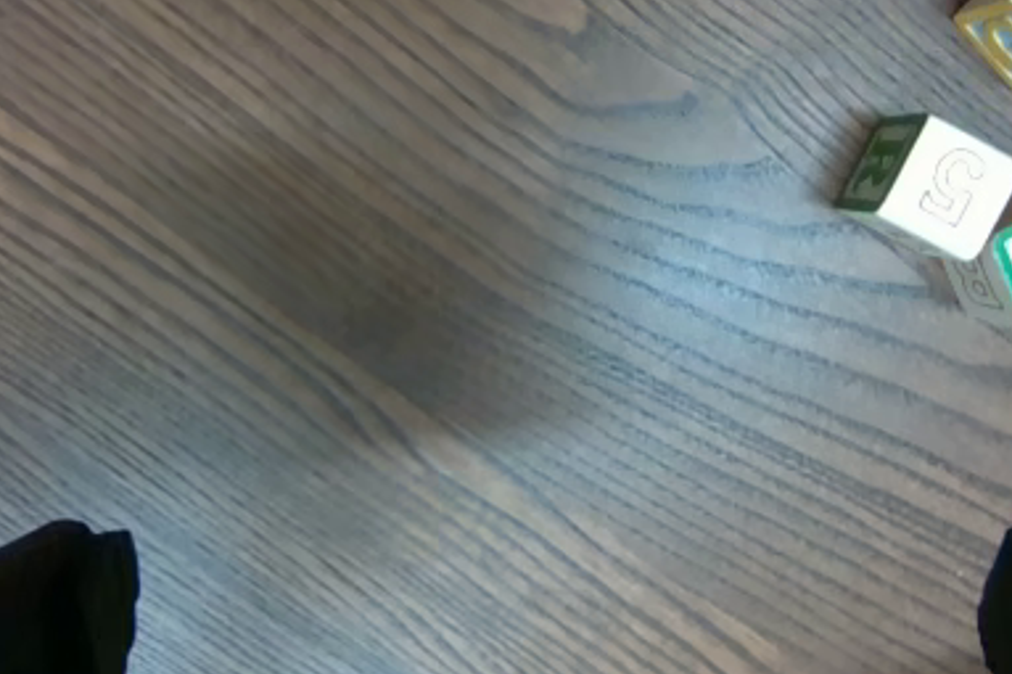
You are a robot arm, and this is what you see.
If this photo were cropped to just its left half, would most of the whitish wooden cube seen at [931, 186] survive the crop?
no
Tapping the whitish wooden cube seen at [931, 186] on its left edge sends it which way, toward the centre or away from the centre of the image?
away from the centre
